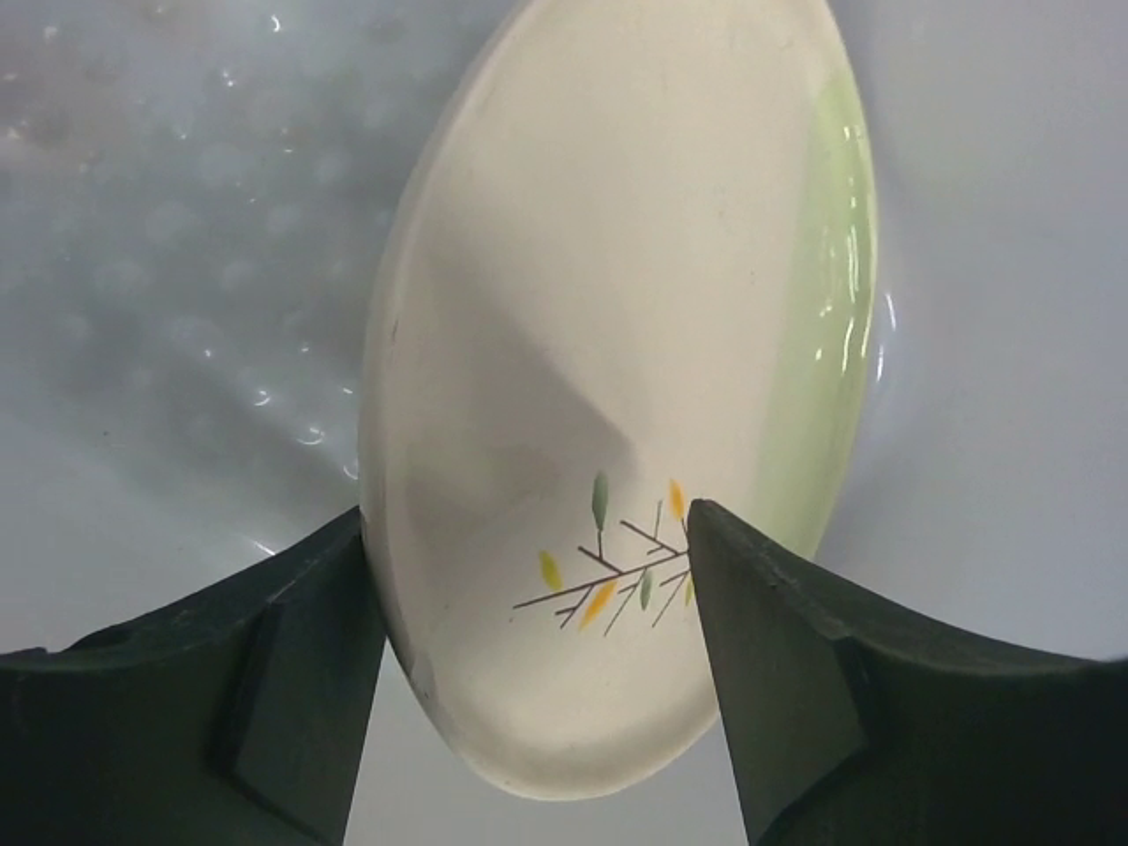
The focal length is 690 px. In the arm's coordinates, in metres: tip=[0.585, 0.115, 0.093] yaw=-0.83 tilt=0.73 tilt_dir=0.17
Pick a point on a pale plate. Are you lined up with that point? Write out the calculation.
Pale plate: at (621, 326)
Spot straight below the gripper: (543, 513)
Error right in the picture ≈ 0.019 m
Error up in the picture ≈ 0.039 m
Picture right, in the arm's axes = (cos(yaw), sin(yaw)) = (cos(-0.83), sin(-0.83)) = (0.675, -0.738)
Picture up, in the arm's axes = (-sin(yaw), cos(yaw)) = (0.738, 0.675)
Move = error right × picture right + error up × picture up = 0.019 × (0.675, -0.738) + 0.039 × (0.738, 0.675) = (0.042, 0.012) m
Target = tip + move = (0.585, 0.115) + (0.042, 0.012) = (0.627, 0.127) m
Distance to move = √(0.042² + 0.012²) = 0.044 m
Lined up (within 0.02 m)? 0.044 ≥ 0.02, so no
